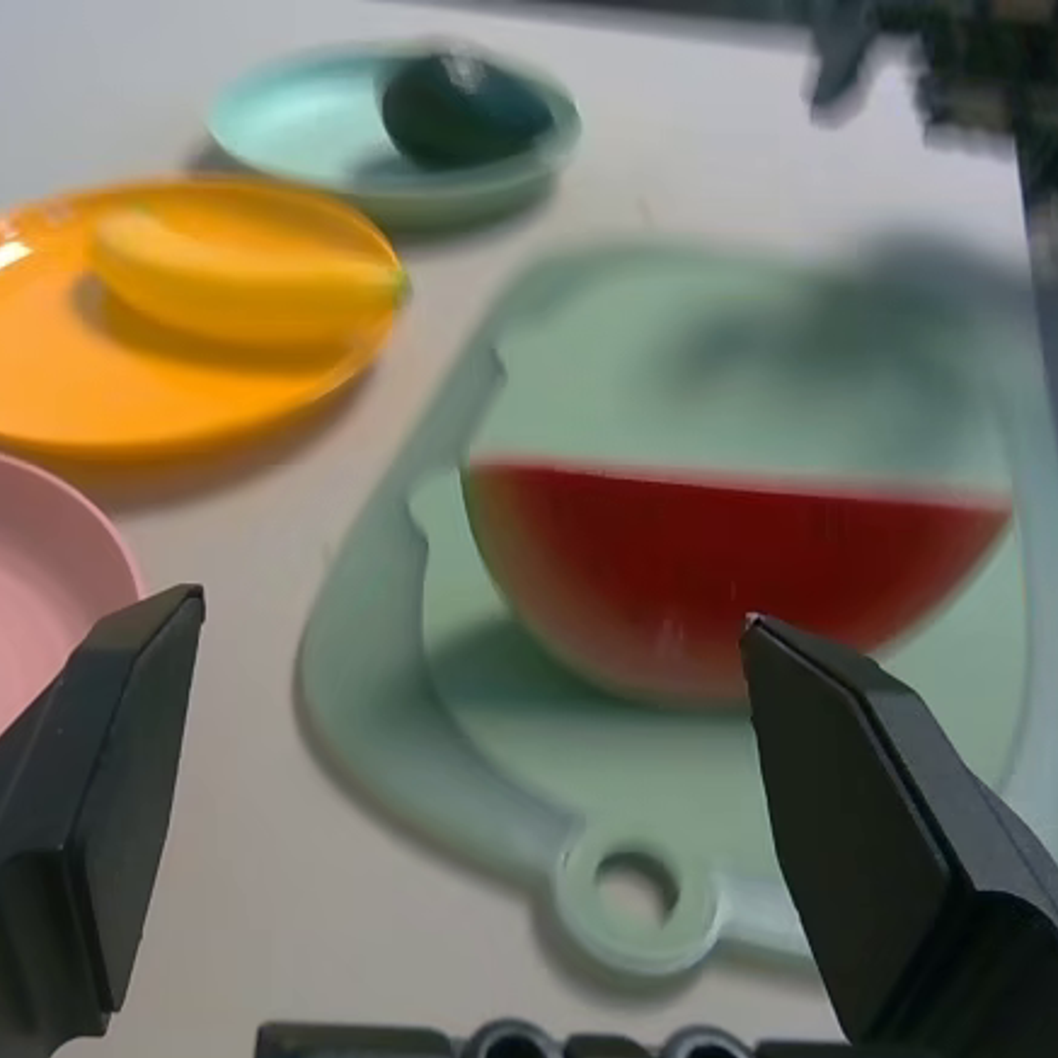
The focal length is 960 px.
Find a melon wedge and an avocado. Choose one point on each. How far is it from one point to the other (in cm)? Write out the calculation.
Melon wedge: pixel (637, 575), depth ≈ 22.2 cm
Avocado: pixel (453, 110), depth ≈ 45.3 cm
Difference in the image plane ≈ 22.6 cm
Depth difference = 45.3 - 22.2 = 23.1 cm
Distance = sqrt(difference in the image plane^2 + depth difference^2) = sqrt(22.6^2 + 23.1^2) = 32.3 cm
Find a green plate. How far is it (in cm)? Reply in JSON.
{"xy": [299, 122], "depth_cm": 52.3}
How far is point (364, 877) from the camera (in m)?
0.216
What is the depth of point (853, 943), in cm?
9.4
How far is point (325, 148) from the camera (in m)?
0.504
